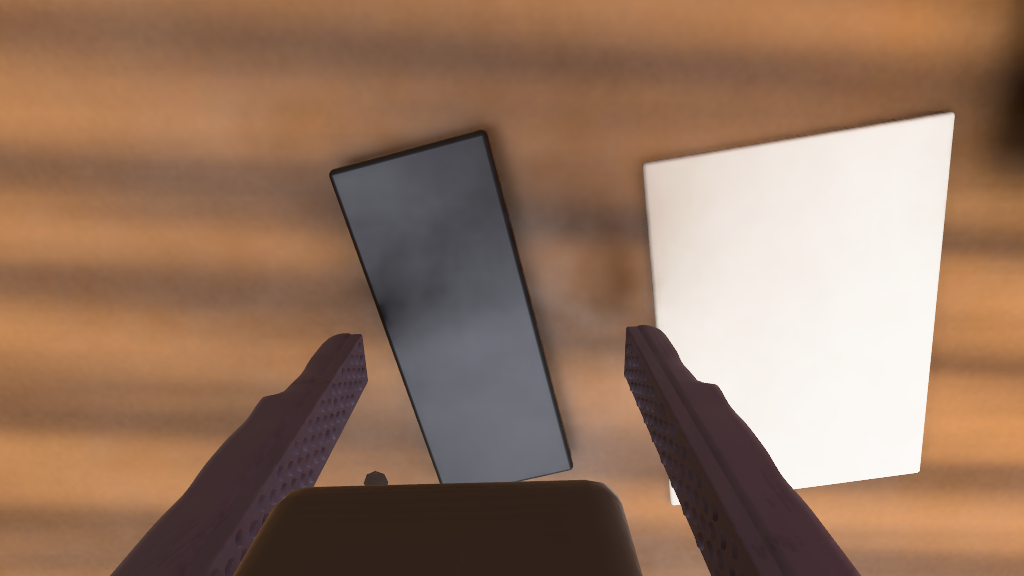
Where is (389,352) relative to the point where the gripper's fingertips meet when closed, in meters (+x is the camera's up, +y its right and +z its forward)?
(-0.003, -0.040, 0.032)

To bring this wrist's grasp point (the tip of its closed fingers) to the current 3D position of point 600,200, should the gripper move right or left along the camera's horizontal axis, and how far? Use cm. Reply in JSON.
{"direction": "right", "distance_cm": 3.5}

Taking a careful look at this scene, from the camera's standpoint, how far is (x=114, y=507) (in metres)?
0.22

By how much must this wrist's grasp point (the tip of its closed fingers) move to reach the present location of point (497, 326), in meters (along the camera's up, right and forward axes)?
(0.007, 0.000, 0.017)

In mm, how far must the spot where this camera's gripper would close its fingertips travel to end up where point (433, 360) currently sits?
31

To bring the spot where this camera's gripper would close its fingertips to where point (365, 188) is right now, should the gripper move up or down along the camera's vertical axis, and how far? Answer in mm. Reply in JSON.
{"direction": "up", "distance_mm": 52}

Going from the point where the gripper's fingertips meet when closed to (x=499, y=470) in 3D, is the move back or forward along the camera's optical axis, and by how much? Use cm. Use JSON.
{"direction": "forward", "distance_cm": 3.6}

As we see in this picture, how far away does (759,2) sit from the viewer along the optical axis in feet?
0.53

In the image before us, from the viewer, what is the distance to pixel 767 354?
19.6 centimetres

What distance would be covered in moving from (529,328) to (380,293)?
52 mm

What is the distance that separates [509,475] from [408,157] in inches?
4.83

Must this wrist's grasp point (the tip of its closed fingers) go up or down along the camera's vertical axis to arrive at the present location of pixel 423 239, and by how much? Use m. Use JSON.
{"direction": "up", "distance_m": 0.037}

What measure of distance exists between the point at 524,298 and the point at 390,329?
4.8 centimetres

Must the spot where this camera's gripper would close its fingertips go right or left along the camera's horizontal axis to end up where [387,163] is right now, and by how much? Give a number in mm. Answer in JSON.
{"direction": "left", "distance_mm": 34}

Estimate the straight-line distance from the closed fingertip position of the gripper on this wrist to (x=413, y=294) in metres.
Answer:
0.04

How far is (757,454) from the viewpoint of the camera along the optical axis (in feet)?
0.33

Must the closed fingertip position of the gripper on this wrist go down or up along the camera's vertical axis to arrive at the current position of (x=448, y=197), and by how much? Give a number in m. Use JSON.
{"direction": "up", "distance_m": 0.050}

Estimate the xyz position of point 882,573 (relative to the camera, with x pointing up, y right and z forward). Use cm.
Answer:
(-12.5, 16.3, 23.4)

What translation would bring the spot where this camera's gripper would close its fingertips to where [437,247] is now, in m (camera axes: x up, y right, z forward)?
(0.034, -0.019, 0.008)

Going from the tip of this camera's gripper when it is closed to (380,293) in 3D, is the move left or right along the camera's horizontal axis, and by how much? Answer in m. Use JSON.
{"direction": "left", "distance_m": 0.039}
